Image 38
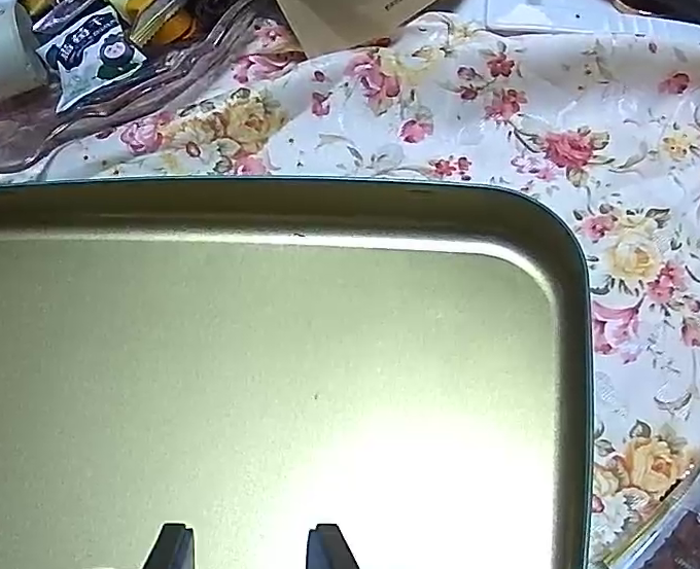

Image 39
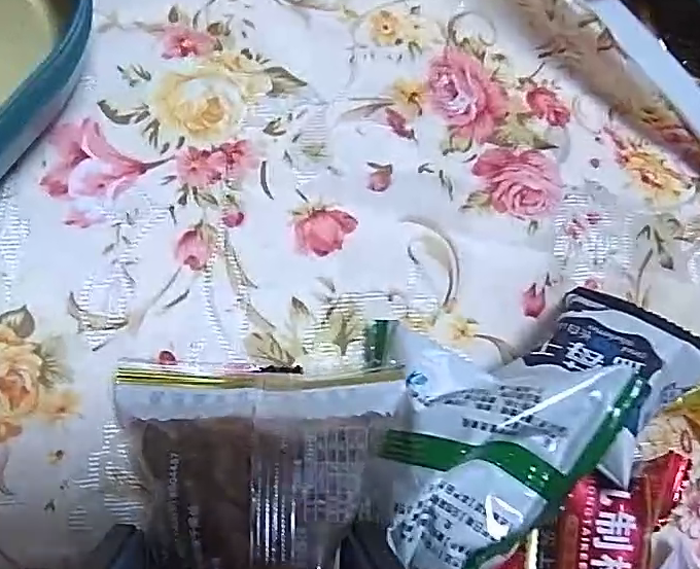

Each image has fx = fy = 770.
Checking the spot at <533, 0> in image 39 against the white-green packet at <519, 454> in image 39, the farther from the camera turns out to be the spot at <533, 0> in image 39.
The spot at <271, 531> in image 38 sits 262 millimetres from the camera.
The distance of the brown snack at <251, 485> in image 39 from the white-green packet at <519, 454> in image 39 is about 58 millimetres.
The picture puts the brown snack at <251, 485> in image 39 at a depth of 136 millimetres.
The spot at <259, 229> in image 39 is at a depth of 196 millimetres.
